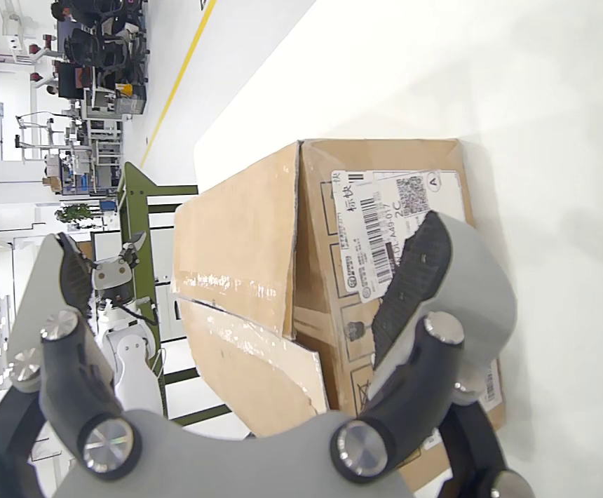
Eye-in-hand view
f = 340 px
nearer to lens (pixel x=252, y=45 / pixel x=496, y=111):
pixel x=496, y=111
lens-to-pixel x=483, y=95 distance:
27 cm
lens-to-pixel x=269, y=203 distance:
23 cm
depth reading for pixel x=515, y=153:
26 cm
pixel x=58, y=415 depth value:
6 cm
